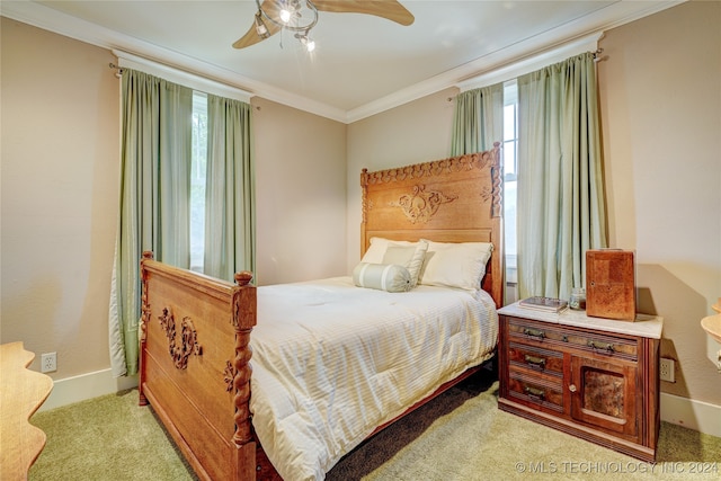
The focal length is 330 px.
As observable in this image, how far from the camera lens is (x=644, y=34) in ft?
6.93

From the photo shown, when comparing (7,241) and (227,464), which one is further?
(7,241)

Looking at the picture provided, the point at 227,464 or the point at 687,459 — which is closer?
the point at 227,464

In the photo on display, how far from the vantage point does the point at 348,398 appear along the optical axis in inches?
56.9

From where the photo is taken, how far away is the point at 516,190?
2.69m

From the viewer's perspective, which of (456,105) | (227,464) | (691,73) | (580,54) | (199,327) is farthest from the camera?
(456,105)

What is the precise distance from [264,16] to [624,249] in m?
2.64

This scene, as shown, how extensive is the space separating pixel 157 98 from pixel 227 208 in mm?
1016

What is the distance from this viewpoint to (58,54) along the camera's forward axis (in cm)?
227

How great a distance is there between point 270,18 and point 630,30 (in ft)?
7.62

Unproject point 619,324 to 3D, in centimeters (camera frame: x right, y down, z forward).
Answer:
(144, 47, 181)

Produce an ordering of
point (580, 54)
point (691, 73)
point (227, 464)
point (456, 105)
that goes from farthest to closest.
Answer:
point (456, 105) → point (580, 54) → point (691, 73) → point (227, 464)

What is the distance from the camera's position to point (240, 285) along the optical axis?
1.12 meters

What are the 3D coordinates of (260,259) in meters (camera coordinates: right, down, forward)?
(-1.02, 0.20, 3.33)

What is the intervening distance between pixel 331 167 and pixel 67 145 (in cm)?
242

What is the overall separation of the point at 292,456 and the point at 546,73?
293 cm

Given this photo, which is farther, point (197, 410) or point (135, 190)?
point (135, 190)

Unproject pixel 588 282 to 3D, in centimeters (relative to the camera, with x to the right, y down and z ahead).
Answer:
(140, 26, 200)

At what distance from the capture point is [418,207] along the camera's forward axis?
322 centimetres

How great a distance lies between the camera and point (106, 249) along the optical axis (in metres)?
2.45

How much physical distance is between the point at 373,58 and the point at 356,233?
1936 mm

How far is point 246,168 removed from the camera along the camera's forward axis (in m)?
3.12

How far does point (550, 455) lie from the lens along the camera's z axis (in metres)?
1.70
